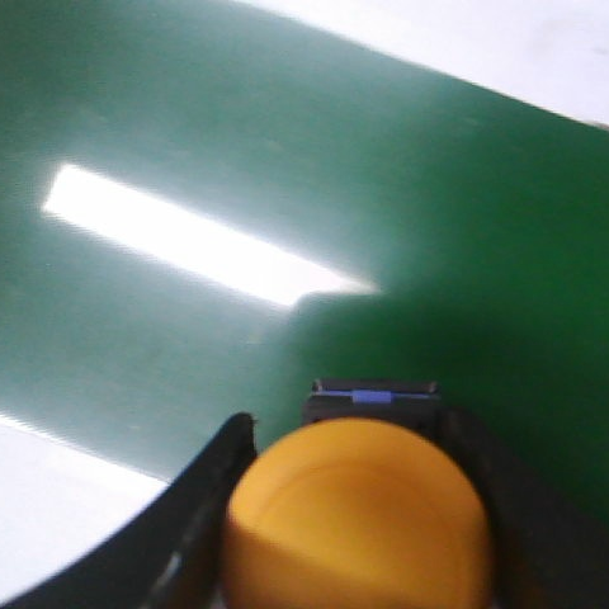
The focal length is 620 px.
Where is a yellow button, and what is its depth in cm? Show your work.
Location: (354, 514)
Endpoints: (227, 513), (485, 513)
Span in pixels = 485 - 227 = 258 px
Real span ≈ 3.4 cm
Depth = focal length * real span / span in pixels = 620 * 3.4 / 258 = 8.2 cm
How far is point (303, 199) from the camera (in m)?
0.198
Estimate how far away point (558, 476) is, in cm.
19.4
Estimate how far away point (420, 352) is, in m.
0.196
